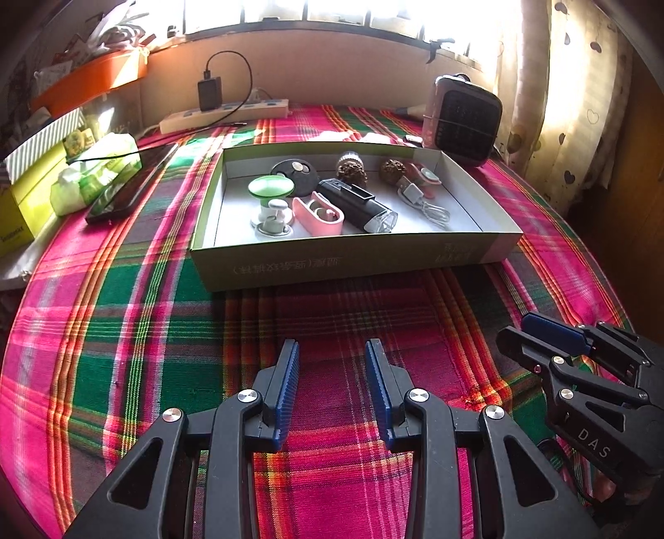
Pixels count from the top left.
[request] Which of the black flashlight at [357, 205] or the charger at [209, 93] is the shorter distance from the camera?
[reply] black flashlight
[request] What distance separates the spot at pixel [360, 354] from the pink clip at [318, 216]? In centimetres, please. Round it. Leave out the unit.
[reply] 10
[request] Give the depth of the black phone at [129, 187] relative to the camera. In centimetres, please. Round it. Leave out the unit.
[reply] 22
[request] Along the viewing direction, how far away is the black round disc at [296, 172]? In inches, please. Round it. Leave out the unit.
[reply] 8
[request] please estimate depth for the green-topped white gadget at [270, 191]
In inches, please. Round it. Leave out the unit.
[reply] 6
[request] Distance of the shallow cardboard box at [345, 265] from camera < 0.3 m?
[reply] yes
